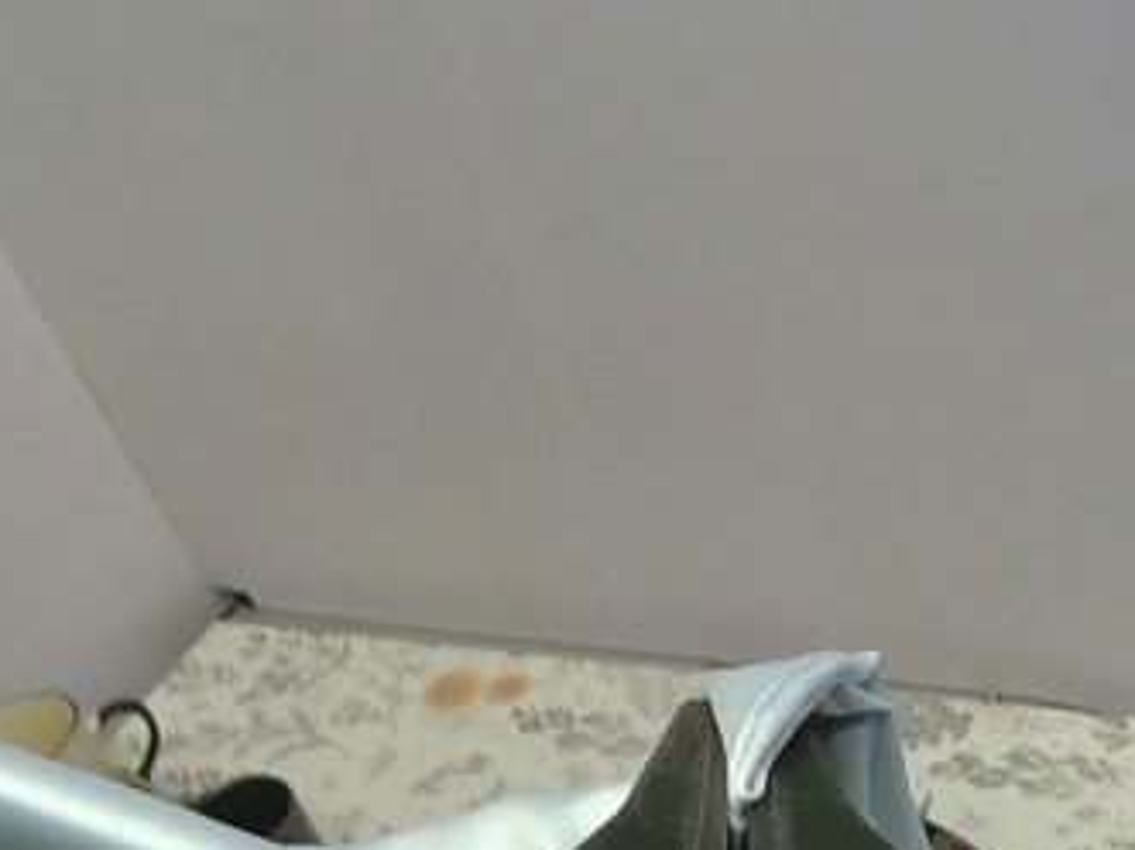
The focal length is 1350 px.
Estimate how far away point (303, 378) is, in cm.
86.3
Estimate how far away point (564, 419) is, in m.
0.805
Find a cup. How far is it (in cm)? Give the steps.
Position in the image: (49, 728)
Endpoints: (0, 703), (158, 749)
Size in pixels = √((158 - 0)² + (749 - 703)²) = 165 px
Actual size ≈ 9.7 cm
Depth = focal length × actual size / size in pixels = 1350 × 9.7 / 165 = 79.4 cm
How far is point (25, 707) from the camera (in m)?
0.828
